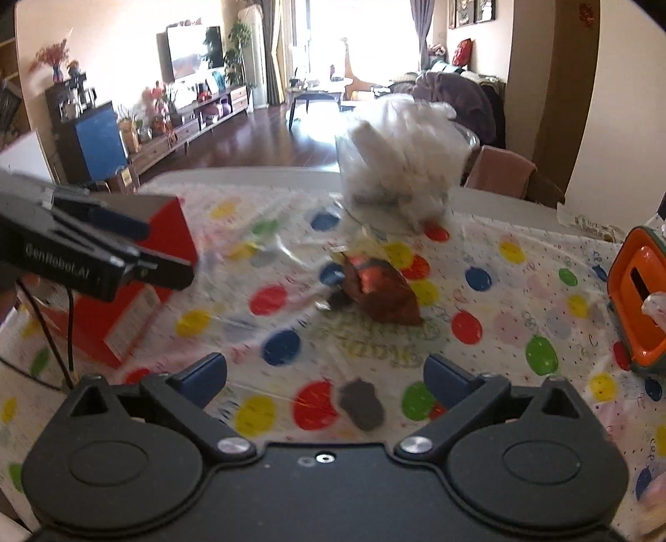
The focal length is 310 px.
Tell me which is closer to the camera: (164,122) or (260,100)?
(164,122)

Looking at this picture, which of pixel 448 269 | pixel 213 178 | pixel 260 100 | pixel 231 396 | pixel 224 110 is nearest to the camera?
pixel 231 396

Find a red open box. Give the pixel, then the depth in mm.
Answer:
[137, 292], 318 mm

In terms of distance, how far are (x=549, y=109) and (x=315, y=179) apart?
1.904 m

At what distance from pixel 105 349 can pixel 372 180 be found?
0.427 meters

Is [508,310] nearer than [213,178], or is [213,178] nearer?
[508,310]

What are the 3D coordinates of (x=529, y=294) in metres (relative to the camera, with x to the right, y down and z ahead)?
(0.279, 0.012, 0.363)

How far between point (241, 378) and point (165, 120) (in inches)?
124.65

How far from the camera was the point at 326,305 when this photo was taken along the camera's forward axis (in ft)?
1.188

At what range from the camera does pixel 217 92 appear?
3316 mm

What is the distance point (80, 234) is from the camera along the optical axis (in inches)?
4.64

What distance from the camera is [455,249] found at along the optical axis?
432mm

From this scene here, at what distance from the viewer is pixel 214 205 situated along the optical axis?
54.5 cm

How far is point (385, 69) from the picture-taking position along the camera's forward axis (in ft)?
11.772

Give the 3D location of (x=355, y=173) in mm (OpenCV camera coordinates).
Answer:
(45, -176, 464)

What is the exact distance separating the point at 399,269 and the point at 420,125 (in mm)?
200

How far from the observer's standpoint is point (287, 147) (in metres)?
2.852

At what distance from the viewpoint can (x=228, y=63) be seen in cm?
337.5
